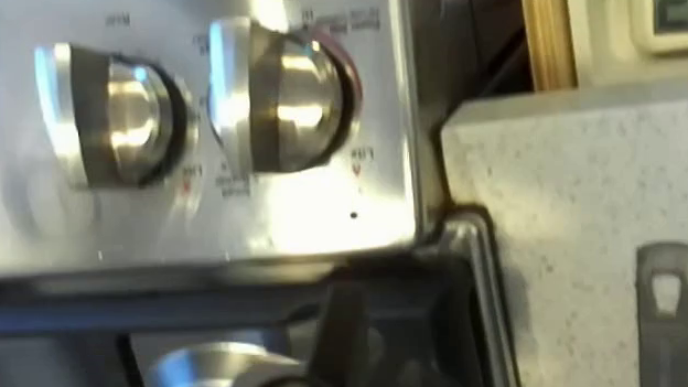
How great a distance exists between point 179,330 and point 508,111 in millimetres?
154

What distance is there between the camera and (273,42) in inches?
11.35

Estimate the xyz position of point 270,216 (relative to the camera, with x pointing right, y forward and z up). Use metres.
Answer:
(-0.027, 0.307, -0.009)

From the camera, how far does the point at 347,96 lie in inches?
11.38

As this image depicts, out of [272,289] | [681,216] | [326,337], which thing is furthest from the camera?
[272,289]

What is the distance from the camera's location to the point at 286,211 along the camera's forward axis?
304mm

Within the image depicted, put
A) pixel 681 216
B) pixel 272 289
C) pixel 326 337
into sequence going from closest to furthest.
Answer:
pixel 326 337 < pixel 681 216 < pixel 272 289

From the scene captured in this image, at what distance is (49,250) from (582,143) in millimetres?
223

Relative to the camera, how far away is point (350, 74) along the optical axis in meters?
0.287

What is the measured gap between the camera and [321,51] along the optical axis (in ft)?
0.942

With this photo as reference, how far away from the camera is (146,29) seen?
0.324 m

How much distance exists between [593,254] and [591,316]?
0.027 metres

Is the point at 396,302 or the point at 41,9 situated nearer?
the point at 396,302

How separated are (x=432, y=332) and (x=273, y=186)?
0.262 ft

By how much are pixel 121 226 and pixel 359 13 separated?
0.132m

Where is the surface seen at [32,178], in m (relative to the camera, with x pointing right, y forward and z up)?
(-0.128, 0.353, 0.006)

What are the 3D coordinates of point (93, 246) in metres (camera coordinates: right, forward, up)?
(-0.102, 0.344, -0.022)

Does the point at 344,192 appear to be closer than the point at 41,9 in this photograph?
Yes

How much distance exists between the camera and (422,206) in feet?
0.941

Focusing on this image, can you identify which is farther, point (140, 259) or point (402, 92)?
point (140, 259)

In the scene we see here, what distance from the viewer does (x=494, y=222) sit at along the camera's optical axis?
11.93 inches

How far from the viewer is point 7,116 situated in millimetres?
355
